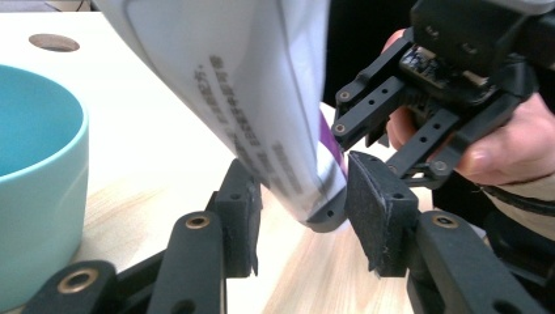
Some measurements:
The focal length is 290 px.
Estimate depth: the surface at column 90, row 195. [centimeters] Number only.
21.3
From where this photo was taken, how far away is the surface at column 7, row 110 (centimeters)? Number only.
14.8
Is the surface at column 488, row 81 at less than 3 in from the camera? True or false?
false
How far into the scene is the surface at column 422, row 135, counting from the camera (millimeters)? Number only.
145
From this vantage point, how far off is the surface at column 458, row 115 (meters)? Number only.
0.148
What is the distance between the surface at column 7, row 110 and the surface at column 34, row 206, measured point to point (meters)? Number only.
0.073
